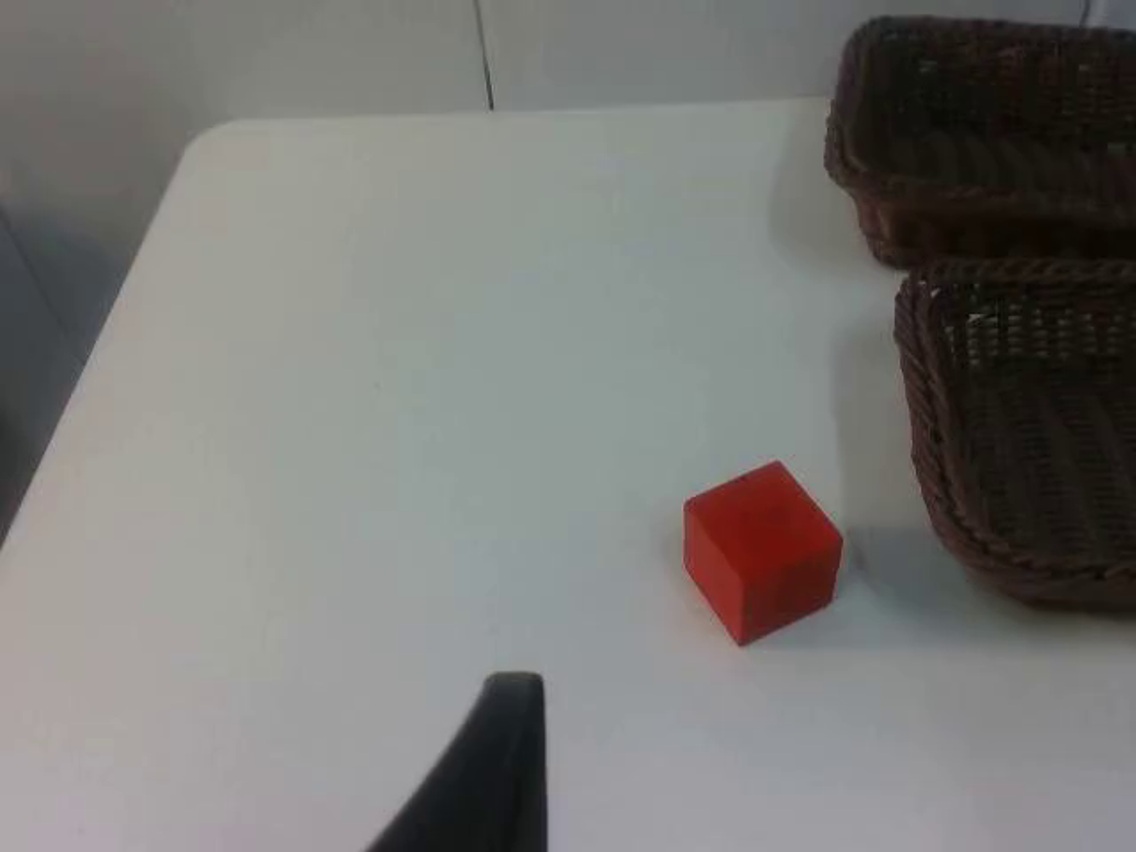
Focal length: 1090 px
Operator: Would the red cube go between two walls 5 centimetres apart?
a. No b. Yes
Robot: a
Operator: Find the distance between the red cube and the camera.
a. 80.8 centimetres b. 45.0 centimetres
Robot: b
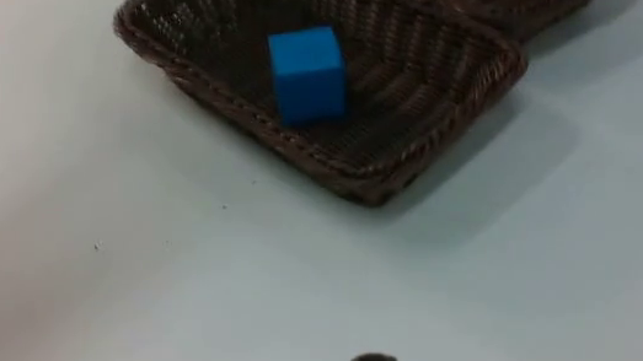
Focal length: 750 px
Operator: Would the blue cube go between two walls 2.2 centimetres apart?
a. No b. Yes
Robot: a
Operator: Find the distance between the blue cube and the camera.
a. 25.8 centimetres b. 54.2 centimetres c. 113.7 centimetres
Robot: b
